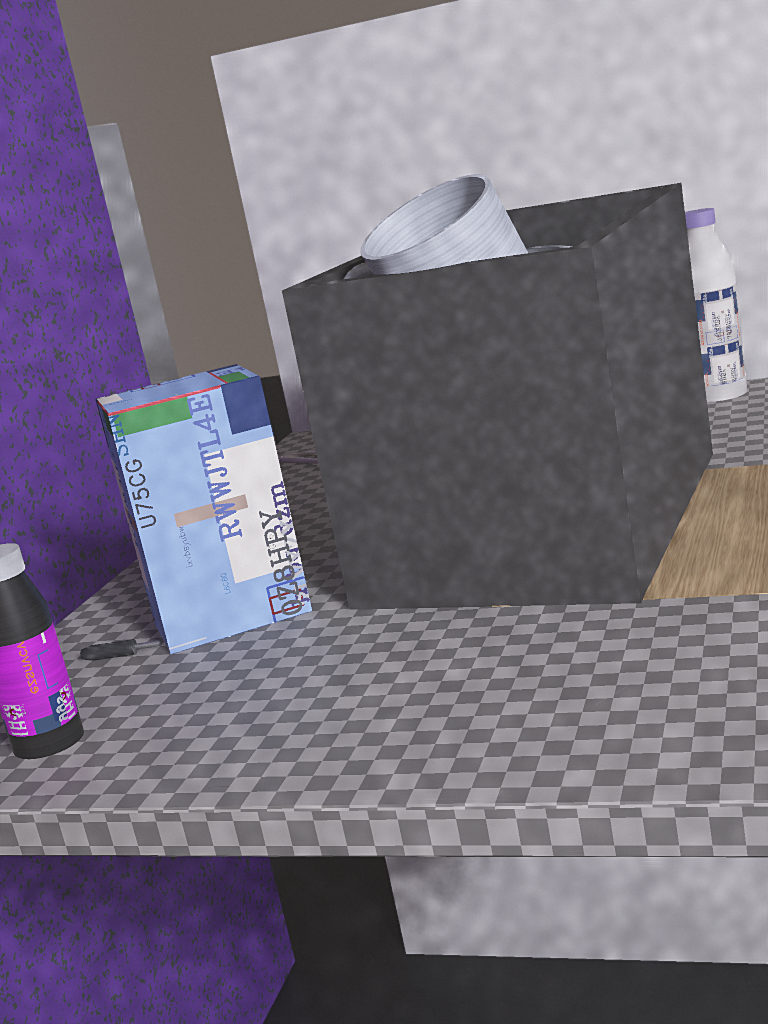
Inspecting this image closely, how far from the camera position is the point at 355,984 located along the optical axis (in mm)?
1611

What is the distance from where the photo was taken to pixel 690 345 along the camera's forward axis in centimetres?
97.3

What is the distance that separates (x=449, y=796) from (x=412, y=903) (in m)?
1.076

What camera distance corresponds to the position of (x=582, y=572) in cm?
78.8

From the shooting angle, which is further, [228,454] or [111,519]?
[111,519]

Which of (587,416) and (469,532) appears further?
(469,532)

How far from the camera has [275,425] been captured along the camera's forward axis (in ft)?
15.759

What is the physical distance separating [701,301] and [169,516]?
58.5 centimetres

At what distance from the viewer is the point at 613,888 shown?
60.15 inches

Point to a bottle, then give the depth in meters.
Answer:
(716,308), 1.166 meters

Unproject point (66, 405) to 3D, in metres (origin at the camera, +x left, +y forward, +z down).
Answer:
(0.320, 1.277, -0.107)

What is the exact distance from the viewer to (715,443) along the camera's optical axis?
3.499ft

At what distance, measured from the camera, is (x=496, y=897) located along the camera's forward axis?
1.580 m

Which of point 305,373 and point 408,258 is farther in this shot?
point 305,373

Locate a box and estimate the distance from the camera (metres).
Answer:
(205, 505), 0.831 metres

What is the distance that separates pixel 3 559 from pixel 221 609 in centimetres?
18.1

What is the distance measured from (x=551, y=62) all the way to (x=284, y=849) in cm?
87.4

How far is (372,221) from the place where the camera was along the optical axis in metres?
1.331

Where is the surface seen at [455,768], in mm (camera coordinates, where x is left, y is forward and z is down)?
(-36, 631, 128)
